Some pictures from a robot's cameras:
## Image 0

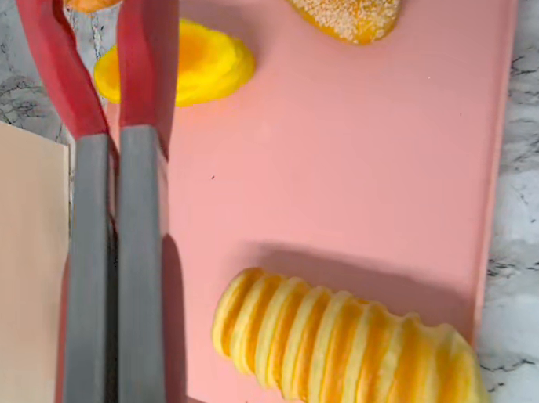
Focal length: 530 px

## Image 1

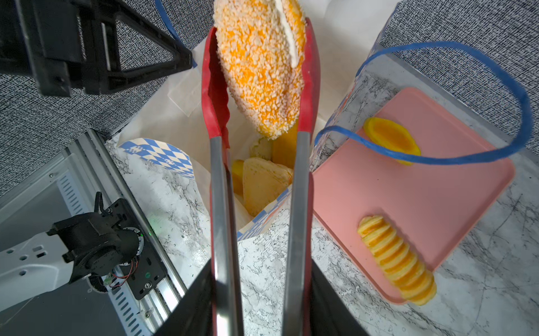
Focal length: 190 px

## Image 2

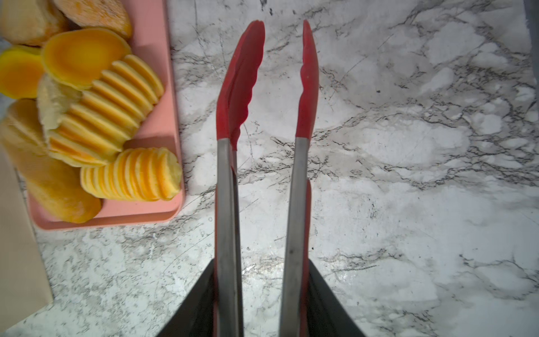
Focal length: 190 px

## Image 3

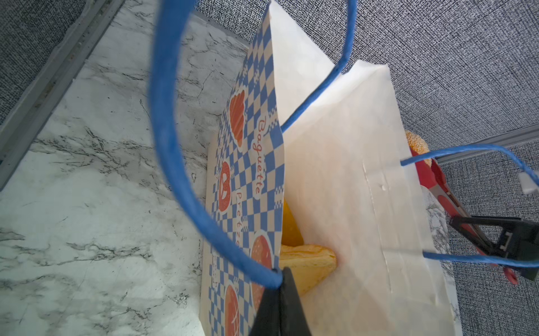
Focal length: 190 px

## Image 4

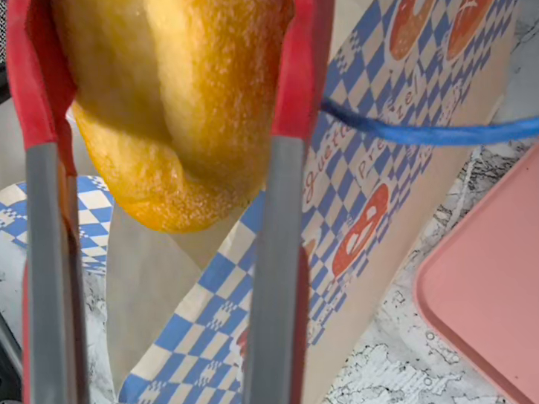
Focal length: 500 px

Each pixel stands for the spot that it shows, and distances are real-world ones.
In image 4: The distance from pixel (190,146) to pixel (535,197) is 14.7 in.
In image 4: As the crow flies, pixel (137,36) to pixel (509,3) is 11.4 in.
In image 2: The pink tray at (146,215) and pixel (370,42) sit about 14.8 in from each other.
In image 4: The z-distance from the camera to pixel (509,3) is 12.9 in.
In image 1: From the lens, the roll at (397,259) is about 12.8 in away.
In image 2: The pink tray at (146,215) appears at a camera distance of 11.0 in.
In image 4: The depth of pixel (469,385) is 15.4 in.
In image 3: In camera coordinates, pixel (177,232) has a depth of 12.0 in.
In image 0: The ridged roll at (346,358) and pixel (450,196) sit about 4.2 in from each other.
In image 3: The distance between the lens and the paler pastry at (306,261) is 8.4 in.
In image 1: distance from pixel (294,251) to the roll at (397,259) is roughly 14.2 in
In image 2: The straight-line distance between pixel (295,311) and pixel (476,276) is 11.4 in.
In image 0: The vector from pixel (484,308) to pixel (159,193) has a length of 10.7 in.
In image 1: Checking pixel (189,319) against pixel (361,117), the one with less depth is pixel (189,319).
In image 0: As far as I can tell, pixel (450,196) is 13.3 in from the camera.
